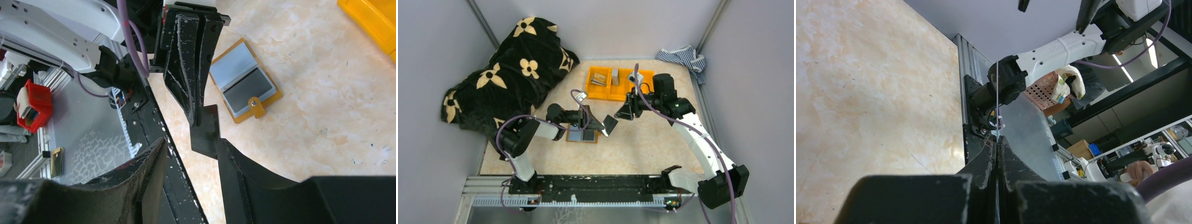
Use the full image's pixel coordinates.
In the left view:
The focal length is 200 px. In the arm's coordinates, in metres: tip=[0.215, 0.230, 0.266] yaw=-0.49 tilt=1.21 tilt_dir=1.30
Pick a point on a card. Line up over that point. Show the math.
Card: pixel (205, 130)
Spot straight below the gripper: (265, 159)
Error right in the picture ≈ -0.023 m
Error up in the picture ≈ 0.022 m
Picture right, in the arm's axes = (cos(yaw), sin(yaw)) = (cos(-0.49), sin(-0.49)) = (0.882, -0.471)
Picture up, in the arm's axes = (-sin(yaw), cos(yaw)) = (0.471, 0.882)
Move = error right × picture right + error up × picture up = -0.023 × (0.882, -0.471) + 0.022 × (0.471, 0.882) = (-0.010, 0.030) m
Target = tip + move = (0.215, 0.230) + (-0.010, 0.030) = (0.205, 0.260) m
Length of the move = √((-0.010)² + 0.030²) = 0.032 m
Already lined up (within 0.02 m)? 0.032 ≥ 0.02, so no
